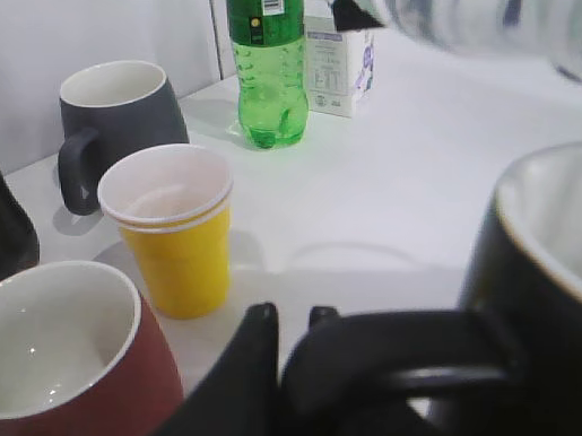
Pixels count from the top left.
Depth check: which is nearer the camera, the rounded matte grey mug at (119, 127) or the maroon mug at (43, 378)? maroon mug
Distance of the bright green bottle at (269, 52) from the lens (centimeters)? 42.6
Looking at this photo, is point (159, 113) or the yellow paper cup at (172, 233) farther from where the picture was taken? point (159, 113)
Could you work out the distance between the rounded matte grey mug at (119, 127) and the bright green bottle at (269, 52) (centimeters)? 13.0
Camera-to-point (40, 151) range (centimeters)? 47.9
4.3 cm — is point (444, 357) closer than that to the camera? no
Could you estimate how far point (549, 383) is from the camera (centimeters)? 7.0
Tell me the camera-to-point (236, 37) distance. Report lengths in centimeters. 42.7
